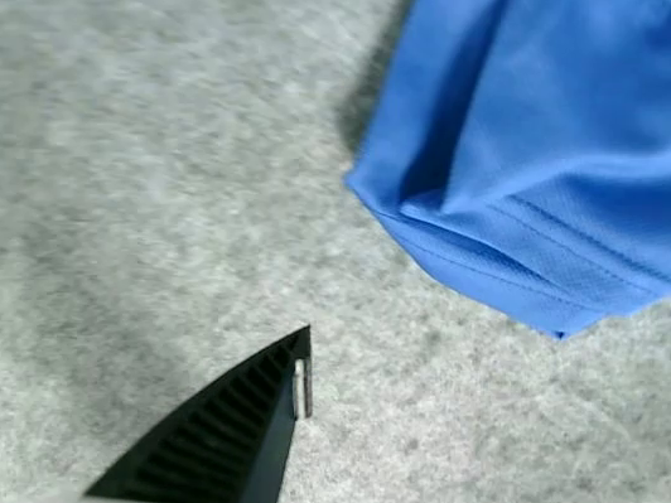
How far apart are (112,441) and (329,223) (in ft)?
0.416

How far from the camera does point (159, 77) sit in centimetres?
16.8

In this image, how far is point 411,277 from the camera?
7.77 inches

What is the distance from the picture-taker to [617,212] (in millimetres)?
183

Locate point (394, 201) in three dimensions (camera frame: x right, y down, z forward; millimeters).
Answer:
(19, -16, 184)

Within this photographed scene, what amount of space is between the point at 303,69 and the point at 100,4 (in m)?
0.059

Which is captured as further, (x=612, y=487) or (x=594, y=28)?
(x=612, y=487)

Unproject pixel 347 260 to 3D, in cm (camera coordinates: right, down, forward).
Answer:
(0.4, 0.3, 19.5)

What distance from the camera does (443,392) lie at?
0.713 ft

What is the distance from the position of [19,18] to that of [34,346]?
0.370 ft

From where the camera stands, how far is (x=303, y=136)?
0.579 feet

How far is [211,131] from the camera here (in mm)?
176

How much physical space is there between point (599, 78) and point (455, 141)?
0.044m

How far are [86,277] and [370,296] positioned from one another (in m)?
0.098

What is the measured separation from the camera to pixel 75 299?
20.1cm

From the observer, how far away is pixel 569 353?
208mm

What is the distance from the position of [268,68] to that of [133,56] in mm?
39

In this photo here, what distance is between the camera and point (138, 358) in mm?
211

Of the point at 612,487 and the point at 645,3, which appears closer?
the point at 645,3

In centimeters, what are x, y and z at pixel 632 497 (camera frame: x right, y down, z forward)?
(12.4, 10.3, 24.1)
